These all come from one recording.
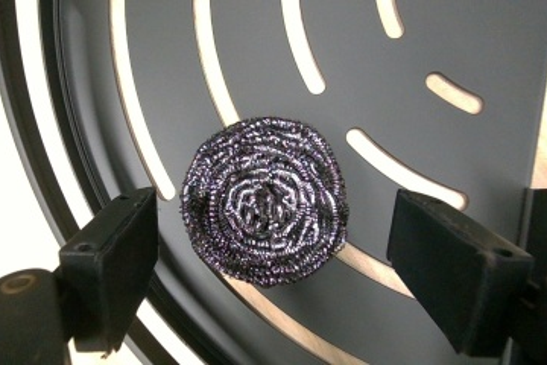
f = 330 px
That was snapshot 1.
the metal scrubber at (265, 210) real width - 55 millimeters
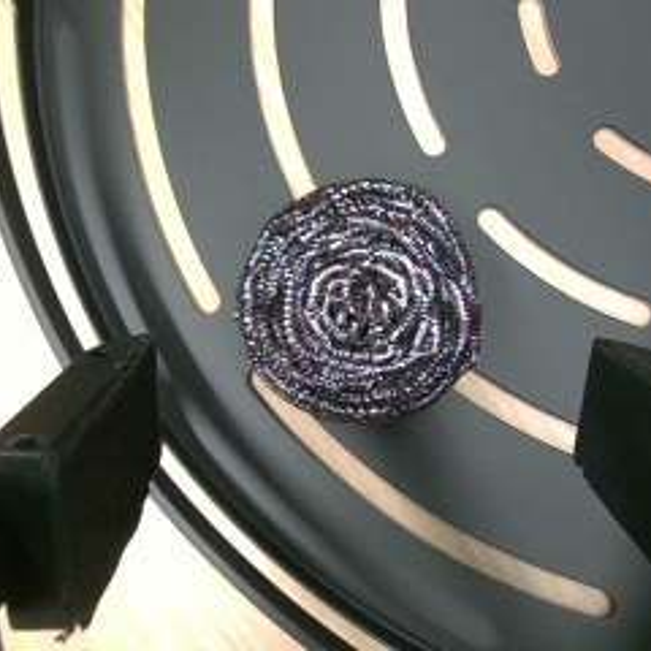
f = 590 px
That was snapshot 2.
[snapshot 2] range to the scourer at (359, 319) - 134 millimeters
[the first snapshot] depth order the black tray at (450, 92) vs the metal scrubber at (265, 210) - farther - the black tray
